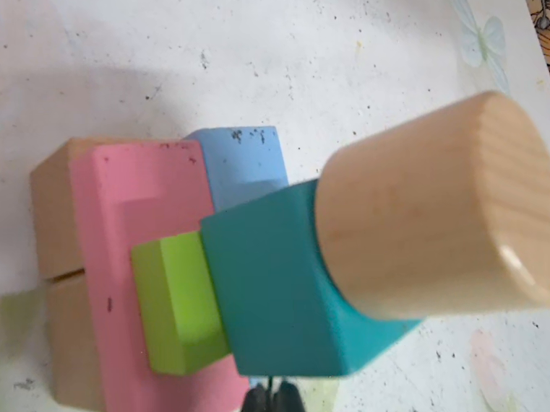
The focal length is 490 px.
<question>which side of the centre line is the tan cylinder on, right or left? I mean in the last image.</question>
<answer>Right.</answer>
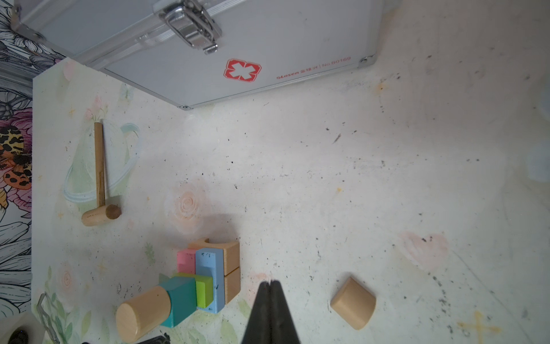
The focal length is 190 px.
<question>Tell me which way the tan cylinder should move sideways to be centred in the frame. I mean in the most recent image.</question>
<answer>Right.</answer>
